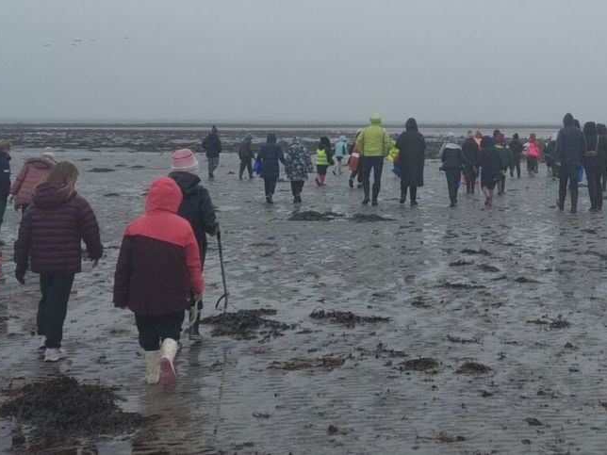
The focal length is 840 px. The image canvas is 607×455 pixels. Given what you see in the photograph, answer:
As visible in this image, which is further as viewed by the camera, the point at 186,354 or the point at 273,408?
the point at 186,354

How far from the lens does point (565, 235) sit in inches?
573

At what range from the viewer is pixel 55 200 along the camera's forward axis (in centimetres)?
704

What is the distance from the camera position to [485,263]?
38.6ft

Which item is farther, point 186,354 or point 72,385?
point 186,354

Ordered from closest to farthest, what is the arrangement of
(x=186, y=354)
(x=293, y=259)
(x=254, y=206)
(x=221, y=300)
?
1. (x=186, y=354)
2. (x=221, y=300)
3. (x=293, y=259)
4. (x=254, y=206)

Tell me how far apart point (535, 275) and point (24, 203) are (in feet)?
22.8

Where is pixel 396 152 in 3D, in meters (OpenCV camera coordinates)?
(2.87, -2.33, 26.20)

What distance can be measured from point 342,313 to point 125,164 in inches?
1242

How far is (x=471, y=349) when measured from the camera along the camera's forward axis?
736cm

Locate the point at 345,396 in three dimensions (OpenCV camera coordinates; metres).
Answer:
(0.30, 1.21, 6.09)

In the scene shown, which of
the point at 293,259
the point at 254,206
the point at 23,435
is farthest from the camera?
the point at 254,206

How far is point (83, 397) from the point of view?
586 cm

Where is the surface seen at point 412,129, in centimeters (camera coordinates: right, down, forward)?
(242, -218, 1886)

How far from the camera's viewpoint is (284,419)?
5.60 m

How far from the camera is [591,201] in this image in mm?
18186

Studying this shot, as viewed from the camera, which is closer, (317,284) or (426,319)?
(426,319)

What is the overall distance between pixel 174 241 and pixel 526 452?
290cm

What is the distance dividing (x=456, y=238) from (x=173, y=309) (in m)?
8.63

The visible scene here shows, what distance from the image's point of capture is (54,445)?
520 cm

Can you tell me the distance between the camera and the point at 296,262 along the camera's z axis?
1201cm

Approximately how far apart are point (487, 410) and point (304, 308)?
140 inches

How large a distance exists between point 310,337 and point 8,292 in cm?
421
